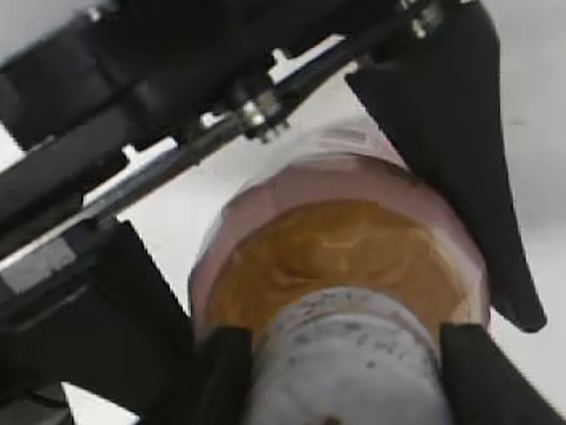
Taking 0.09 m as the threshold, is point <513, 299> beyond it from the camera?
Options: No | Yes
Yes
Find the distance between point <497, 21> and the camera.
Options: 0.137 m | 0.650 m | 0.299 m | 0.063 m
0.299 m
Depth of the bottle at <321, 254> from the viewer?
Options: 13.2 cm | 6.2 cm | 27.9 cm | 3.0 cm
13.2 cm
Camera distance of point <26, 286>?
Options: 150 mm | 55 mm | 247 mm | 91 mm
150 mm
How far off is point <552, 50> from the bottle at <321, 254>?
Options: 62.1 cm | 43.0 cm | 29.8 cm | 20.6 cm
20.6 cm
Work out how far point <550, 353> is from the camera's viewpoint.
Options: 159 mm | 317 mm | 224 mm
317 mm
